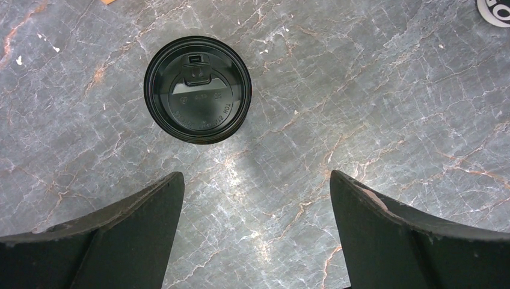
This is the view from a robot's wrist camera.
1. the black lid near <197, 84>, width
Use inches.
3.7 in
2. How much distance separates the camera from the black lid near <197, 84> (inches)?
9.3 in
